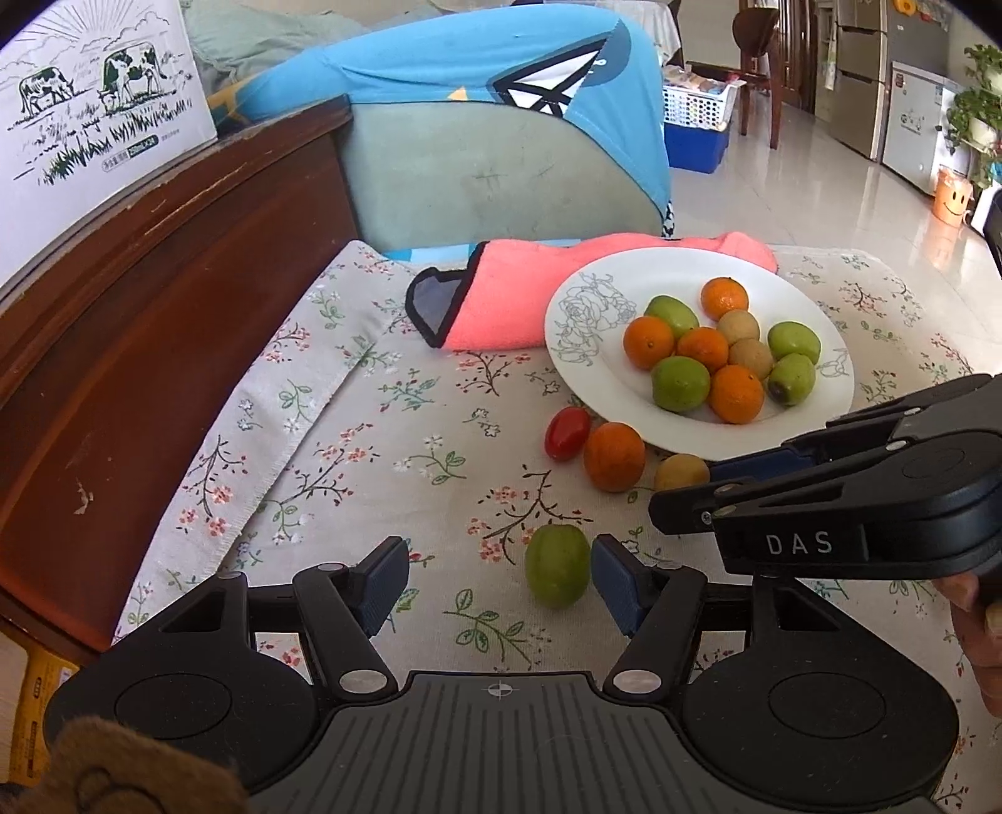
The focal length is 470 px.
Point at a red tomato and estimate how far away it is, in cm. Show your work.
Pixel: (568, 431)
Edges: (554, 459), (580, 407)
Size in pixels = sqrt((580 - 554)^2 + (459 - 407)^2) = 58 px
Physical size ≈ 3.0 cm
Distance from the camera = focal length * physical size / size in pixels = 470 * 3.0 / 58 = 24.3 cm
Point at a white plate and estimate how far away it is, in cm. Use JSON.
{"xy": [589, 312], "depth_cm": 29.4}
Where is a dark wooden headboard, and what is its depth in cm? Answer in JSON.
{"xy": [126, 340], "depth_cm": 18.0}
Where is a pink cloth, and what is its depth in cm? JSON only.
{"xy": [520, 275], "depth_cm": 32.2}
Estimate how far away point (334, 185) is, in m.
0.378
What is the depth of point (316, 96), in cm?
34.8
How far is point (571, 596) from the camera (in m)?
0.176
